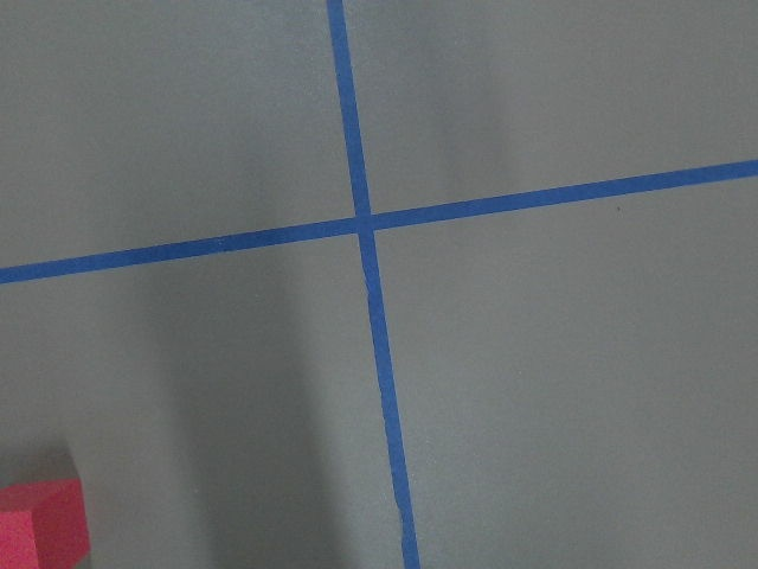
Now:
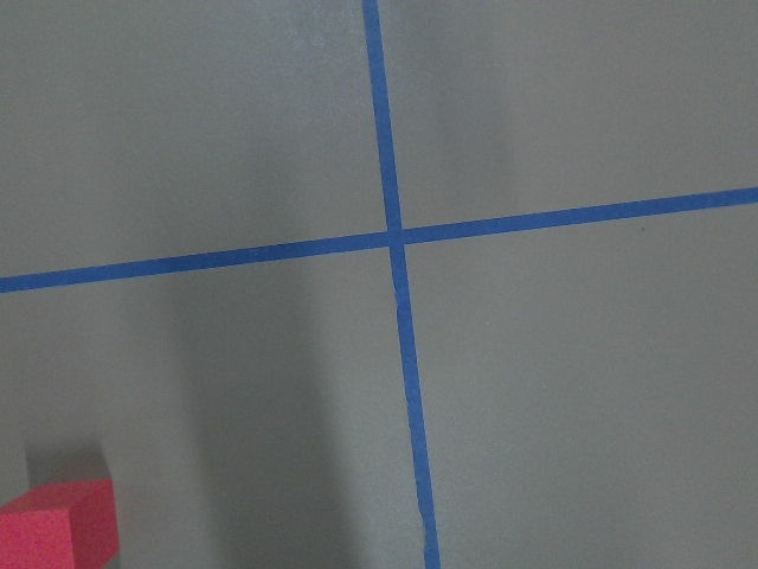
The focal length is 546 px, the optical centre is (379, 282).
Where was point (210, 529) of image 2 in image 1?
[182, 526]
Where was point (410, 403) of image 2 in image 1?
[383, 393]
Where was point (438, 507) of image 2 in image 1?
[415, 499]
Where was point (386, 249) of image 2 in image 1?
[355, 236]
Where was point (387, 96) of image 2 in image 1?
[353, 77]
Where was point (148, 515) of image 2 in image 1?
[119, 513]
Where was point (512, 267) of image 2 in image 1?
[485, 251]
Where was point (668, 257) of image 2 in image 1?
[645, 238]
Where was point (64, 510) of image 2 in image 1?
[28, 510]
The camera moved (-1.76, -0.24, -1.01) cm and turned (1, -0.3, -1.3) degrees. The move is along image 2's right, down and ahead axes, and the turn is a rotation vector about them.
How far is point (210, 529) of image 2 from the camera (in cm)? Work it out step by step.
Same point in image 1: (182, 526)
Lens distortion: small
Without the rotation = (182, 526) rotated by (-1, 0.3, 1.3) degrees = (178, 532)
Disparity in x = 178 - 210 = -32 px
Pixels from centre = 178 - 379 = -201 px
Depth = (focal length * move right - pixels from centre * move ahead) / disparity = (546 * (-1.76) - (-201) * (-1.01)) / (-32) = (-960.96 - 203.01) / (-32) = -1163.97 / (-32) = 36.4 cm
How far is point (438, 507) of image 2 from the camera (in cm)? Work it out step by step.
Same point in image 1: (415, 499)
Lens distortion: small
Without the rotation = (415, 499) rotated by (-1, 0.3, 1.3) degrees = (413, 511)
Disparity in x = 413 - 438 = -25 px
Pixels from centre = 413 - 379 = 34 px
Depth = (focal length * move right - pixels from centre * move ahead) / disparity = (546 * (-1.76) - 34 * (-1.01)) / (-25) = (-960.96 - (-34.34)) / (-25) = -926.62 / (-25) = 37.1 cm
